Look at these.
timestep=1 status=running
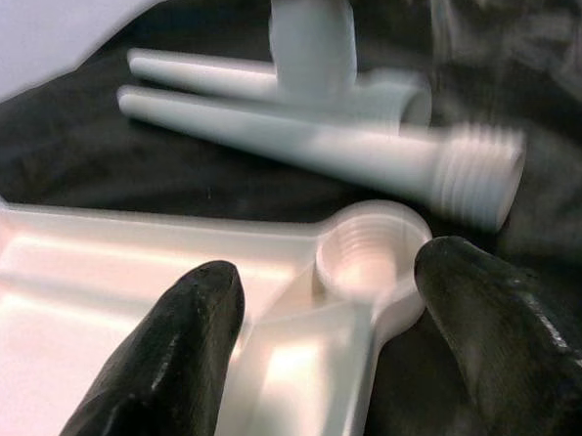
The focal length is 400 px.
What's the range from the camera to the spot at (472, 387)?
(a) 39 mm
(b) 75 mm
b

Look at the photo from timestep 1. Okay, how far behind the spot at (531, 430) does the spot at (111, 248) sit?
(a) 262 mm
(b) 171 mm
b

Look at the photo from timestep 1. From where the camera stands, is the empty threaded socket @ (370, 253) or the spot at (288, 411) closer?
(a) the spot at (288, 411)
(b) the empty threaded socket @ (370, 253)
a

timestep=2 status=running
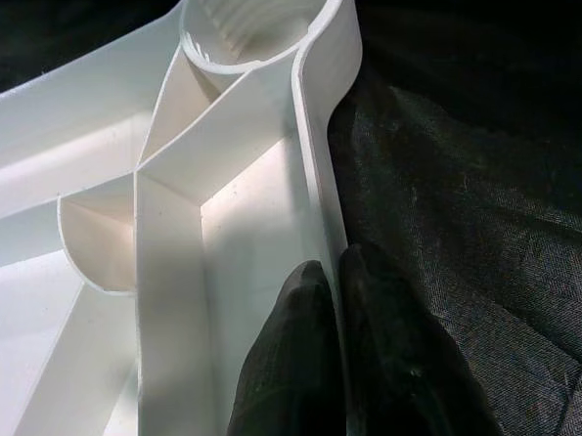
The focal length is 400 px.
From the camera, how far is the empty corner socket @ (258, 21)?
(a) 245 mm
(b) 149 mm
b

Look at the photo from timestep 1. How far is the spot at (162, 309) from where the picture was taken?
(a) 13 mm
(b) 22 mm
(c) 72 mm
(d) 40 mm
c

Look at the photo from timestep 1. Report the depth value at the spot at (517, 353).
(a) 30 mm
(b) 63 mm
b

